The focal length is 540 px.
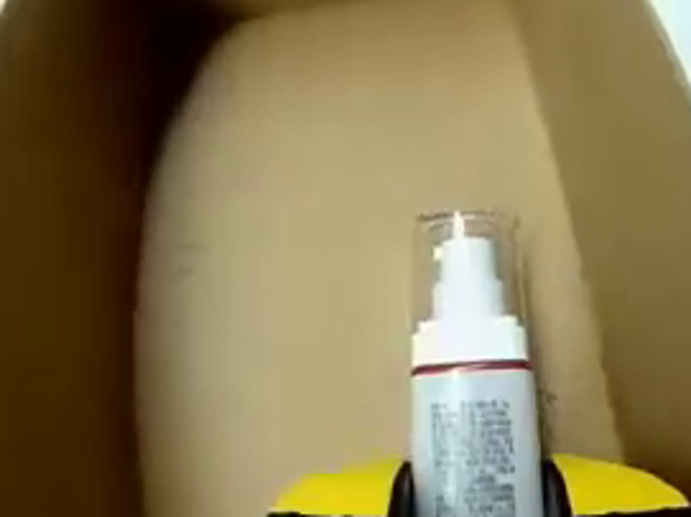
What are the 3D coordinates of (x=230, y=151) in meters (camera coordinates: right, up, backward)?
(-0.043, 0.038, -0.190)

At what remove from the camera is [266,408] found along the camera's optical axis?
0.155 meters

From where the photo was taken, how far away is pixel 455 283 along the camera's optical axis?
12.6cm

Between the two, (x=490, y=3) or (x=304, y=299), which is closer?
(x=304, y=299)

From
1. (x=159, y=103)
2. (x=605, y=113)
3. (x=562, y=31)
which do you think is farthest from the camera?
(x=159, y=103)

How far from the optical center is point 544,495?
10.1 centimetres

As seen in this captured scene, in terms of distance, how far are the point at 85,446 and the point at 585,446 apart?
14.8 centimetres

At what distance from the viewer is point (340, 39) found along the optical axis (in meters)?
0.199

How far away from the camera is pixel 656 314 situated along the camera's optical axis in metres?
0.100

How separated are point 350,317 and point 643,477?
0.094m

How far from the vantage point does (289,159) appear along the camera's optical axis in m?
0.183

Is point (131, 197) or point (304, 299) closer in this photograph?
point (304, 299)

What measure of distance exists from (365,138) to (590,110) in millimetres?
80

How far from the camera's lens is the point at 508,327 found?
0.388ft

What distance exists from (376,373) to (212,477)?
0.199 feet

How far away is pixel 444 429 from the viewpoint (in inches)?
4.29

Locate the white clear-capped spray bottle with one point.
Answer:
(478,485)

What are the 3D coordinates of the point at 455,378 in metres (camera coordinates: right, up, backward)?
(0.023, -0.026, -0.113)
